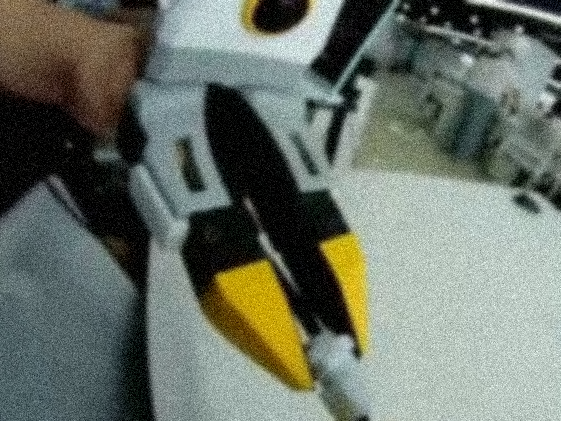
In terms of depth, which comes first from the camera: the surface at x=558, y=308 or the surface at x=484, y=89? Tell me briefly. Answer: The surface at x=558, y=308 is nearer the lens.
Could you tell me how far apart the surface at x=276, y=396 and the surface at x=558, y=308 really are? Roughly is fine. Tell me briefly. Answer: About 52 centimetres apart.
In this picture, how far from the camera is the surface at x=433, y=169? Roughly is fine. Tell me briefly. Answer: Depth: 285 centimetres.
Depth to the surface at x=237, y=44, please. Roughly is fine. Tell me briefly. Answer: Roughly 11 centimetres.
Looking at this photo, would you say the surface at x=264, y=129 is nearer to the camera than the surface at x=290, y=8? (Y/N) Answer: N
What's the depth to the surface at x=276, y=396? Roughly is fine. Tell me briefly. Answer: The depth is 25 centimetres.
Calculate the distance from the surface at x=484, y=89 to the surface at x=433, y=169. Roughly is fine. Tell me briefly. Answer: That's roughly 112 centimetres.
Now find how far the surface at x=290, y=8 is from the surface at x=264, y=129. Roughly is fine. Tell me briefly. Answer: The distance is about 5 centimetres.
